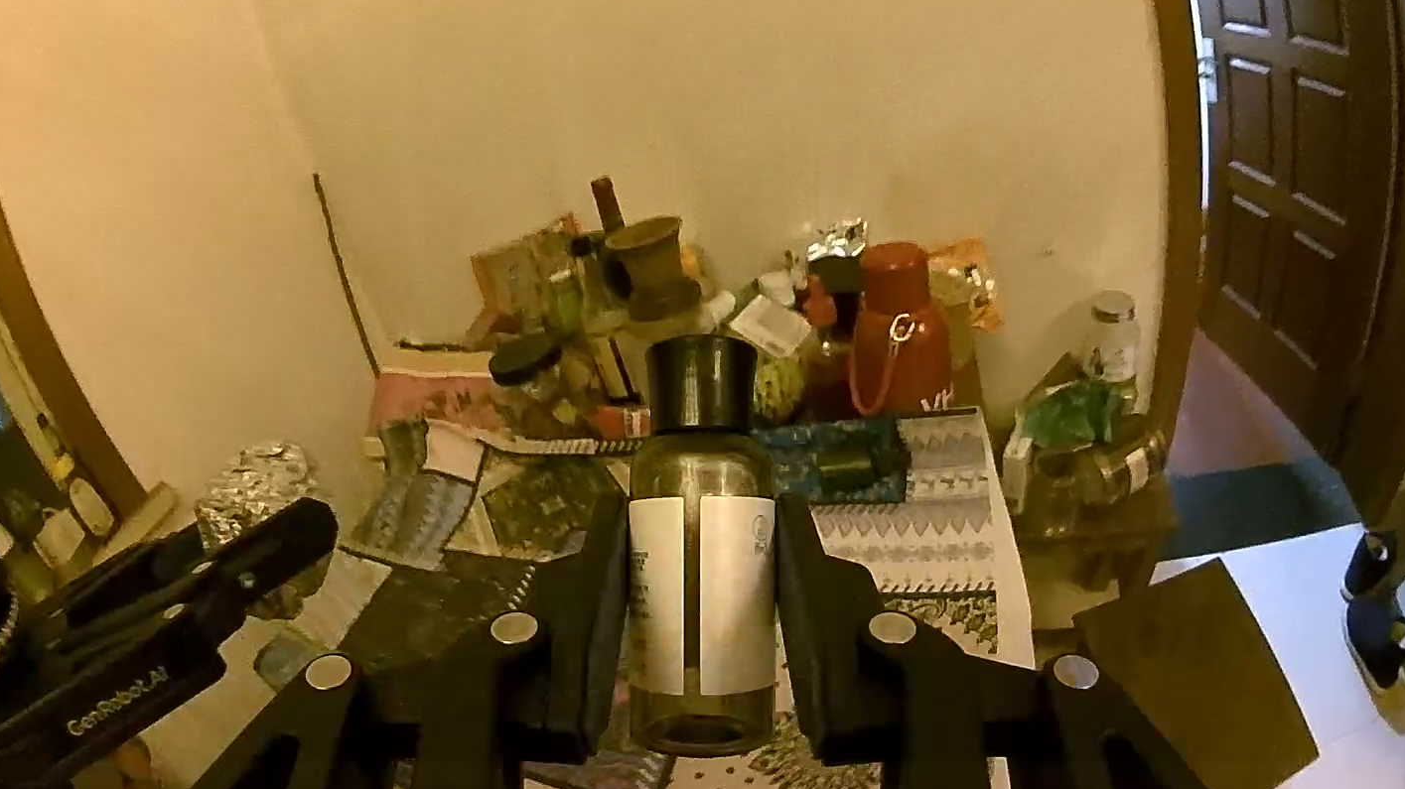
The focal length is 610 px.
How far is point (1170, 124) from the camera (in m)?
0.575
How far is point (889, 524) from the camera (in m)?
0.501
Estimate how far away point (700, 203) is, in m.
0.857
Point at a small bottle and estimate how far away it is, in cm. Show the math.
Pixel: (701, 513)
Edges: (631, 545), (772, 545)
Size in pixels = 772 − 631 = 141 px
True size ≈ 2.5 cm
Distance from the camera = focal length × true size ÷ size in pixels = 610 × 2.5 ÷ 141 = 10.8 cm
